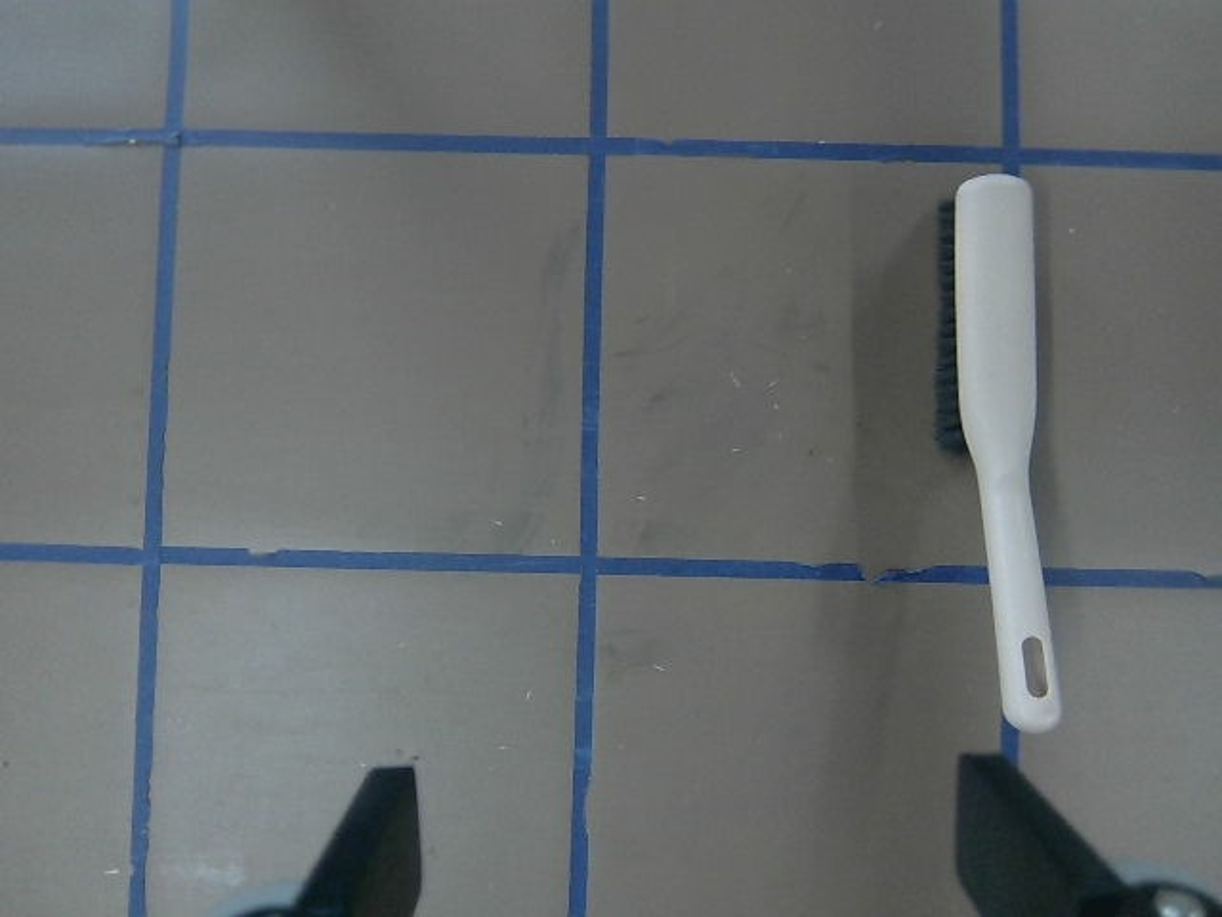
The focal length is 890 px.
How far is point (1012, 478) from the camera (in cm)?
44.0
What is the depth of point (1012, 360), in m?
0.444
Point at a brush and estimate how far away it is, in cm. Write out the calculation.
Location: (986, 253)
Edge pixels: (975, 179), (1007, 719)
Size in pixels = √((1007 - 975)² + (719 - 179)²) = 541 px
Real size ≈ 26.5 cm
Depth = focal length · real size / size in pixels = 890 · 26.5 / 541 = 43.6 cm
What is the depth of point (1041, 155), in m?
0.500
